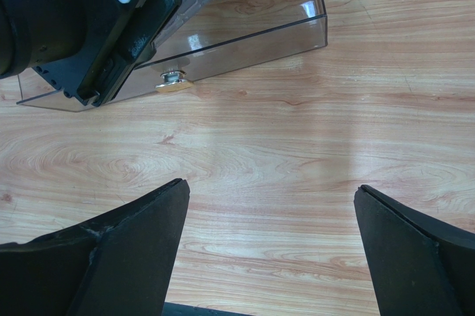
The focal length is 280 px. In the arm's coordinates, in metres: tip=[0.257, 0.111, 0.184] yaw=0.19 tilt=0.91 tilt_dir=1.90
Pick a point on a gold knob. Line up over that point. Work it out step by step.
Gold knob: at (175, 84)
Spot straight below the gripper: (301, 174)
Offset right in the image ≈ -0.127 m
Offset up in the image ≈ 0.097 m
Image right, in the arm's axes = (cos(yaw), sin(yaw)) = (cos(0.19), sin(0.19)) = (0.982, 0.189)
Image up, in the arm's axes = (-sin(yaw), cos(yaw)) = (-0.189, 0.982)
Move = offset right · image right + offset up · image up = -0.127 · (0.982, 0.189) + 0.097 · (-0.189, 0.982) = (-0.143, 0.071) m
Target = tip + move = (0.257, 0.111) + (-0.143, 0.071) = (0.114, 0.182) m
Length of the move = √((-0.143)² + 0.071²) = 0.160 m
Lined up to begin with (within 0.02 m)? 0.160 ≥ 0.02, so no
